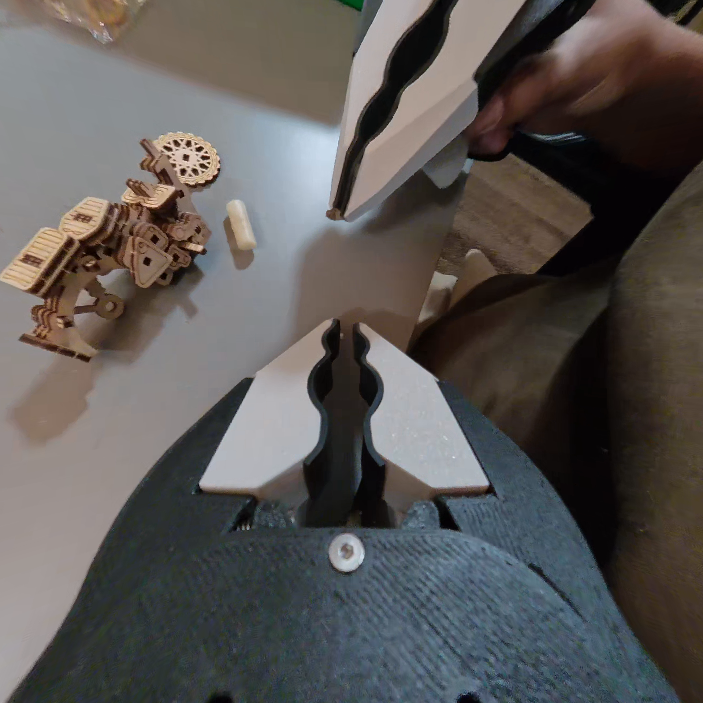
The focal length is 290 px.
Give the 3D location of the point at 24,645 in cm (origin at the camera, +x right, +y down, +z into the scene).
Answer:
(-11.3, 10.1, 10.1)

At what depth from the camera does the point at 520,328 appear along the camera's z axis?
18.1 cm

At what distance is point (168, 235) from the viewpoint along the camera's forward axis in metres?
0.126

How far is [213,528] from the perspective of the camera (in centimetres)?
5.7

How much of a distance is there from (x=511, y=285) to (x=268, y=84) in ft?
0.705

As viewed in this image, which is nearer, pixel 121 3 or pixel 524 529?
pixel 524 529

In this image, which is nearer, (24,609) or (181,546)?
(181,546)

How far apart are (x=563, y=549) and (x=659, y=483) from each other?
0.079 metres

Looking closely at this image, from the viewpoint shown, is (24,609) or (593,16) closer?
(24,609)

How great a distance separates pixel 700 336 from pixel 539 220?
159.9cm

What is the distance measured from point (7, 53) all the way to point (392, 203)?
213mm

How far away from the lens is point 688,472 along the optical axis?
0.095m

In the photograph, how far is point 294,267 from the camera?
0.166m

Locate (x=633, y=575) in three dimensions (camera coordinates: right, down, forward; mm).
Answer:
(94, 74, 98)

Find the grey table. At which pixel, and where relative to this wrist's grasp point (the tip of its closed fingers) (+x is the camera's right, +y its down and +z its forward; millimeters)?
(95, 437), offset (-105, 50, -31)

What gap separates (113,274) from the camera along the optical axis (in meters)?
0.138

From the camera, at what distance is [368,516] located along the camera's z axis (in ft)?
0.475

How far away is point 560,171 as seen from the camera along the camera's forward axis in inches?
8.99
